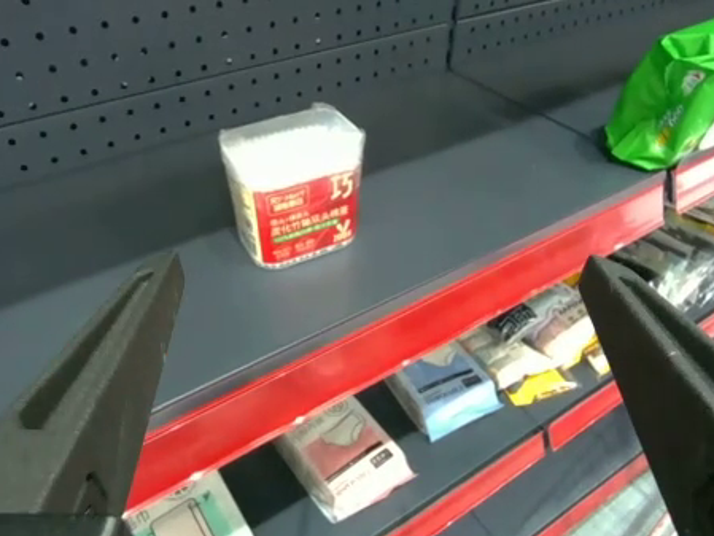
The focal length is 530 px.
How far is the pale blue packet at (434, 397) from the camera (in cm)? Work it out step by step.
True span ≈ 12.7 cm
Edge pixels: (407, 412), (482, 371)
Apparent span = √((482 − 407)² + (412 − 371)²) = 85 px
Distance from the camera = focal length × true span / apparent span = 530 × 12.7 / 85 = 79.2 cm
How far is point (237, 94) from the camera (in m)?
0.555
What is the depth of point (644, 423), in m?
0.107
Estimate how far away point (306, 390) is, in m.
0.341
